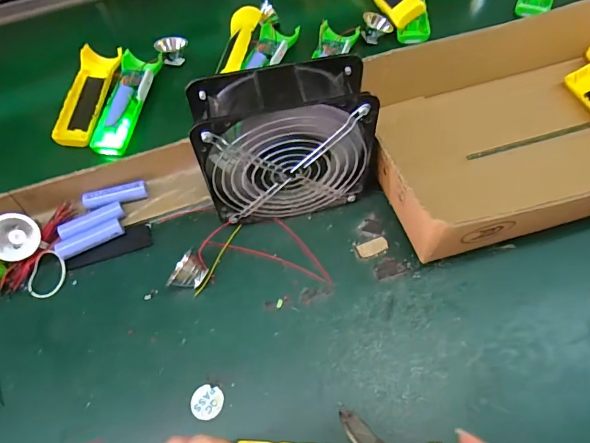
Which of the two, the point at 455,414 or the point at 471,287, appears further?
the point at 471,287

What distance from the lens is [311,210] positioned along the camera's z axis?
1.394ft

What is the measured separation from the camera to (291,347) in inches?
14.45

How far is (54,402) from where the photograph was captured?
0.353 m

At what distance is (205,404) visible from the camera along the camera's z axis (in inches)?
13.69

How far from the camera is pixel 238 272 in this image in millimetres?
408

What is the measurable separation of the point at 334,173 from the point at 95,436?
0.304m

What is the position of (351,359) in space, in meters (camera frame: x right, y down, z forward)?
(0.049, 0.120, 0.361)

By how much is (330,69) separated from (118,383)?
1.072ft

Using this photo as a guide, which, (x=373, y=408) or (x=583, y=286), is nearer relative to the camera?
(x=373, y=408)

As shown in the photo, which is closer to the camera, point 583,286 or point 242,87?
point 242,87

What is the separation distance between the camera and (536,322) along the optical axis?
0.370 metres

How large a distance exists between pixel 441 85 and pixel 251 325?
353 mm

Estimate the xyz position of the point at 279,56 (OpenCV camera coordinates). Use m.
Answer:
(-0.020, -0.217, 0.545)

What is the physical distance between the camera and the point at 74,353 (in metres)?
0.374

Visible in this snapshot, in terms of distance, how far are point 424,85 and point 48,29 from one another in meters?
0.661

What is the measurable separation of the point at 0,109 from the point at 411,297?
2.537 ft

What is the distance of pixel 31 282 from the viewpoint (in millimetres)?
411

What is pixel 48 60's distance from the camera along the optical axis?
0.764 metres

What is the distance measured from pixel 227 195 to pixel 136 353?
165mm

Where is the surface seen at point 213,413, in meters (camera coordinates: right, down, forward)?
(-0.068, 0.160, 0.344)
